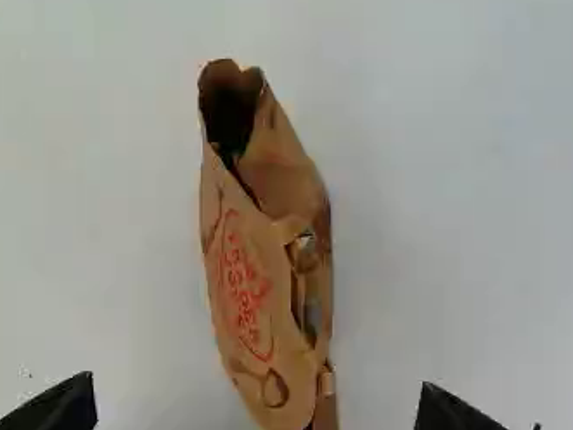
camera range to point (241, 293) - 46.8 centimetres
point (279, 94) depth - 66.0 centimetres
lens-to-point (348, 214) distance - 66.9 centimetres
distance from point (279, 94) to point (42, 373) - 59.5 centimetres
